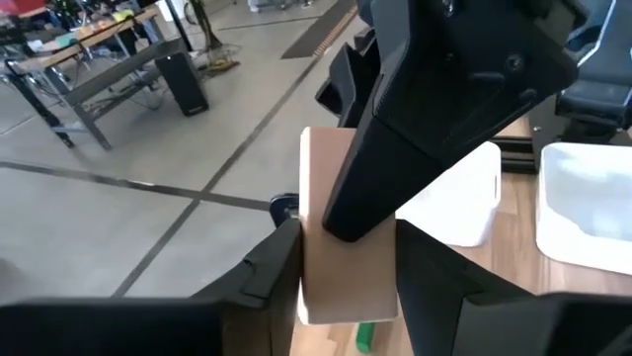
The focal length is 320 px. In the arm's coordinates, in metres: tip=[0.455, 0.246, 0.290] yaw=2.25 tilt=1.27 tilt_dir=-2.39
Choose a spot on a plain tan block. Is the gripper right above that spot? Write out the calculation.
Plain tan block: pixel (350, 291)
Going straight down, the gripper lands at: (347, 236)
Gap right in the picture ~ -0.002 m
Gap up in the picture ~ -0.018 m
Picture right, in the arm's axes = (cos(yaw), sin(yaw)) = (cos(2.25), sin(2.25)) = (-0.628, 0.778)
Picture up, in the arm's axes = (-sin(yaw), cos(yaw)) = (-0.778, -0.628)
Move = gap right * picture right + gap up * picture up = -0.002 * (-0.628, 0.778) + (-0.018) * (-0.778, -0.628) = (0.015, 0.010) m
Target = tip + move = (0.455, 0.246) + (0.015, 0.010) = (0.470, 0.256) m
Distance to move = sqrt(0.015**2 + 0.010**2) = 0.018 m
Lined up (within 0.02 m)? 0.018 < 0.02, so yes
